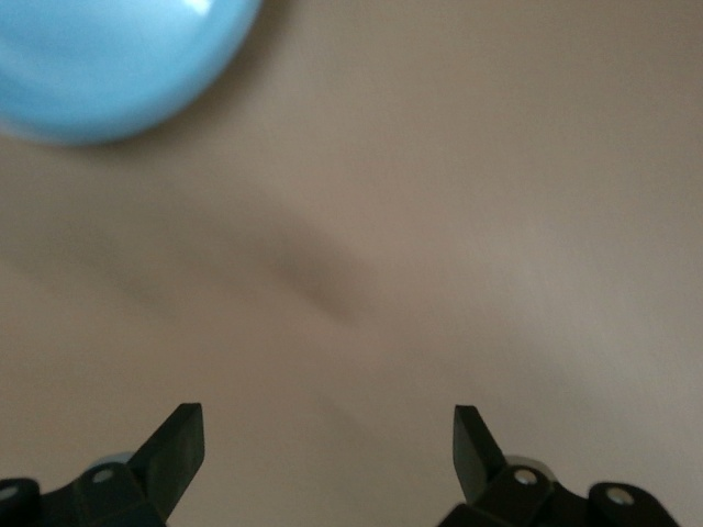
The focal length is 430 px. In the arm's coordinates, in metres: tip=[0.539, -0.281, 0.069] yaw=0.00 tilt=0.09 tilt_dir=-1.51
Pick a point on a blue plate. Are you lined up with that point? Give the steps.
Blue plate: pixel (111, 55)
Where the gripper would land: (336, 354)
Error right in the picture ~ -0.103 m
Error up in the picture ~ 0.157 m
Picture right, in the arm's axes = (cos(yaw), sin(yaw)) = (cos(0.00), sin(0.00)) = (1.000, 0.000)
Picture up, in the arm's axes = (-sin(yaw), cos(yaw)) = (0.000, 1.000)
Move = error right * picture right + error up * picture up = -0.103 * (1.000, 0.000) + 0.157 * (0.000, 1.000) = (-0.103, 0.157) m
Target = tip + move = (0.539, -0.281) + (-0.103, 0.157) = (0.436, -0.124) m
Length of the move = sqrt((-0.103)**2 + 0.157**2) = 0.188 m
Lined up (within 0.02 m)? 0.188 >= 0.02, so no
